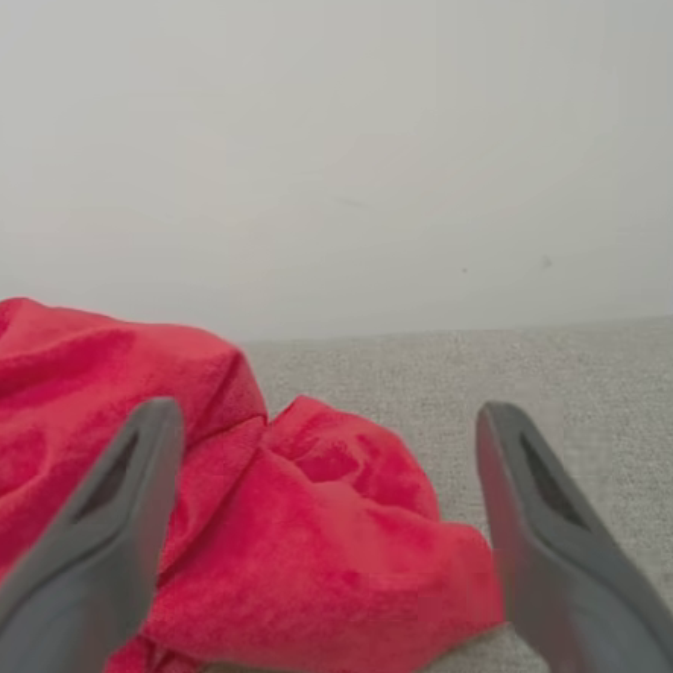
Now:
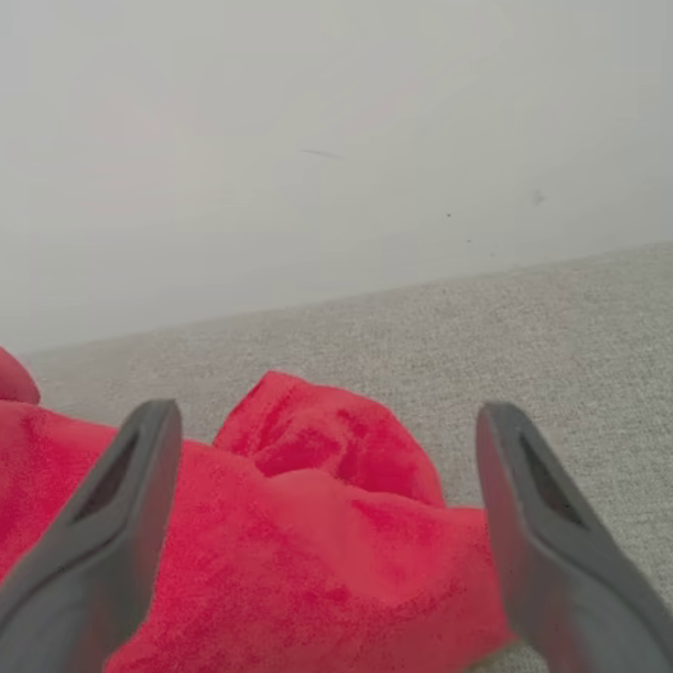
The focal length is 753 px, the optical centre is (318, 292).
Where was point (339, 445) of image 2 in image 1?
[357, 463]
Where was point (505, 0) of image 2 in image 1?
[535, 82]
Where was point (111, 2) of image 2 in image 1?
[182, 48]
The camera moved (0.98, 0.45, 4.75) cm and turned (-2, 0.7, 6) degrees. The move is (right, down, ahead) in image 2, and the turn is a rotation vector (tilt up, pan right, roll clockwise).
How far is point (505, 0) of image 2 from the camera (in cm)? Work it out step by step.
Match in image 1: (535, 82)
Lens distortion: small
Without the rotation = (535, 82) rotated by (2, -0.7, -6) degrees = (503, 33)
Shift in y = 33 - 0 = 33 px
Pixels from centre = 33 - 292 = -259 px
Depth = (focal length * move down - pixels from centre * move ahead) / shift = (753 * 0.45 - (-259) * 4.75) / 33 = (338.85 - (-1230.25)) / 33 = 1569.1 / 33 = 47.5 cm
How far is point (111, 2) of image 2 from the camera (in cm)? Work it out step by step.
Match in image 1: (182, 48)
Lens distortion: small
Without the rotation = (182, 48) rotated by (2, -0.7, -6) degrees = (144, 34)
Shift in x = 144 - 111 = 33 px
Pixels from centre = 144 - 318 = -174 px
Depth = (focal length * move right - pixels from centre * move ahead) / shift = (753 * 0.98 - (-174) * 4.75) / 33 = (737.94 - (-826.5)) / 33 = 1564.44 / 33 = 47.4 cm
